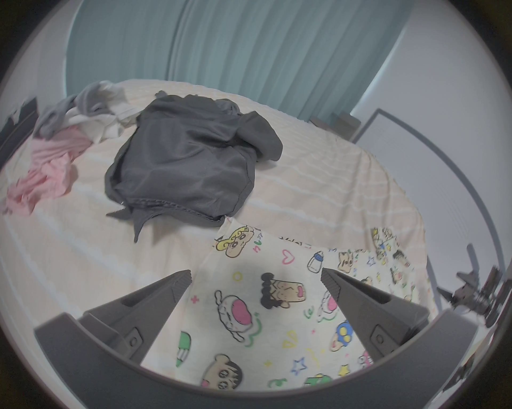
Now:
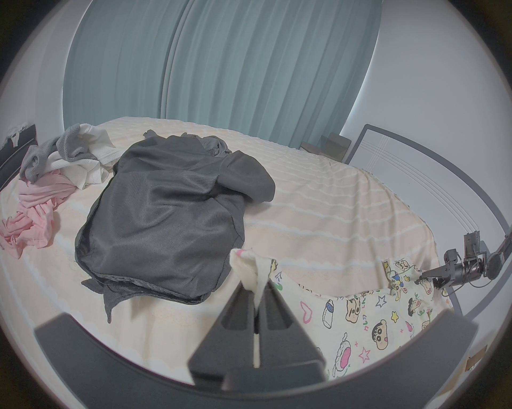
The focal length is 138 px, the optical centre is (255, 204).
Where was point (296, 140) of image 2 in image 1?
[305, 114]
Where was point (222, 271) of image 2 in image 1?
[237, 202]
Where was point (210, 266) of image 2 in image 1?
[229, 194]
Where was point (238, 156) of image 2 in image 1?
[253, 115]
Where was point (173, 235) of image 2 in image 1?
[203, 165]
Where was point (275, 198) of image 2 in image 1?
[281, 159]
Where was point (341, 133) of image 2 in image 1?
[351, 113]
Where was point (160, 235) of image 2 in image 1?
[193, 164]
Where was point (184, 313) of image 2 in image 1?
[200, 240]
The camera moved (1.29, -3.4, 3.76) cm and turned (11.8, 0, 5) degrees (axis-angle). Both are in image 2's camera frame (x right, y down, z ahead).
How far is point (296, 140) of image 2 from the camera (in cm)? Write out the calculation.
In image 1: (305, 114)
Lens distortion: too large to triangulate
Estimated depth ≈ 131.3 cm
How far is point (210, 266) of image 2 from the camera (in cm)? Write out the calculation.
In image 1: (229, 194)
Lens distortion: too large to triangulate
Estimated depth ≈ 11.8 cm
